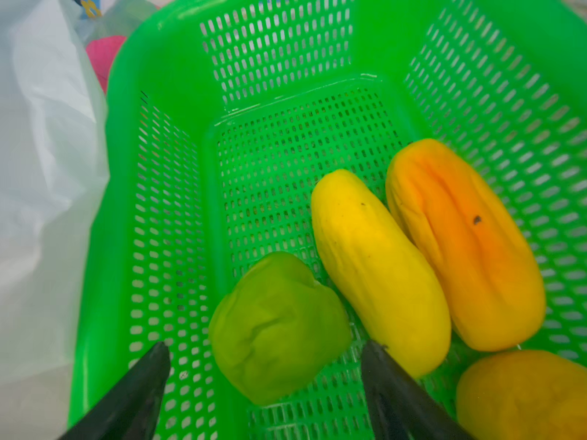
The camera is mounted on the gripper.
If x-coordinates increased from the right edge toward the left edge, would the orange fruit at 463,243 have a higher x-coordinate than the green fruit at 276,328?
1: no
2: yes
1
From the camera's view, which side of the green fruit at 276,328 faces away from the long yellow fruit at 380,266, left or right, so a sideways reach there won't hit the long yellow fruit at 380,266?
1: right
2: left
2
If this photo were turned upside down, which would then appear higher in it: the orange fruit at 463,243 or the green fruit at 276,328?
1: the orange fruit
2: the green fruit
2
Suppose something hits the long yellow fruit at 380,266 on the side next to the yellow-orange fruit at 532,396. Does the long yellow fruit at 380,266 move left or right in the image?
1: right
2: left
2
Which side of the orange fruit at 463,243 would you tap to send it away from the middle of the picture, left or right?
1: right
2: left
2
